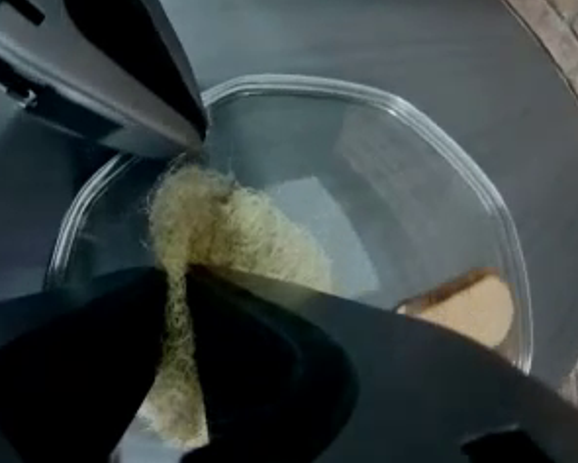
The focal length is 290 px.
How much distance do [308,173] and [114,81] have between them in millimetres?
125

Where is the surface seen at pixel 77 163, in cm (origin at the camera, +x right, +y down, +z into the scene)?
(-11.1, -2.9, 12.8)

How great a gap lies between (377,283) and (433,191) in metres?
0.081

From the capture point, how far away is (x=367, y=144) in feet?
0.659

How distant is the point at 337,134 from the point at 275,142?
0.046 meters

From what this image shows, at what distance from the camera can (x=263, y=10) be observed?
200mm

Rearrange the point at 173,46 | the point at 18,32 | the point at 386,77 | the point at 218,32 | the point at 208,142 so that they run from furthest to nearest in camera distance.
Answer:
the point at 386,77 → the point at 218,32 → the point at 208,142 → the point at 173,46 → the point at 18,32

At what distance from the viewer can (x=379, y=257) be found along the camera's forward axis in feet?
0.610

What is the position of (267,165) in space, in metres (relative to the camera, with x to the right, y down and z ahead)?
(-0.011, -0.037, 0.170)

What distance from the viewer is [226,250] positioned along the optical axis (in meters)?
0.122

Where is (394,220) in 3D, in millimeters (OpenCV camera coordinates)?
(66, -5, 196)

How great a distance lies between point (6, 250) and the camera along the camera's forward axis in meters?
0.110

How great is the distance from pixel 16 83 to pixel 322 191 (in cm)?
16.0

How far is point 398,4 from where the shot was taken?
27.4cm

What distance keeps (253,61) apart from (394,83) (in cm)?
12.2

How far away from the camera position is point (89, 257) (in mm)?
127

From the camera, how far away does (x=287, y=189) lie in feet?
0.562

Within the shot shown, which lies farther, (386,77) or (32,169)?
(386,77)

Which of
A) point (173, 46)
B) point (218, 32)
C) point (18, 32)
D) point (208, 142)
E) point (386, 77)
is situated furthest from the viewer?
point (386, 77)

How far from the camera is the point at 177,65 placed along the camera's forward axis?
106 mm

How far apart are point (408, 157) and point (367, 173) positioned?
41 mm

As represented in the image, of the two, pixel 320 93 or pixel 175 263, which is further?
pixel 320 93

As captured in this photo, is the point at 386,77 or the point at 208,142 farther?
the point at 386,77
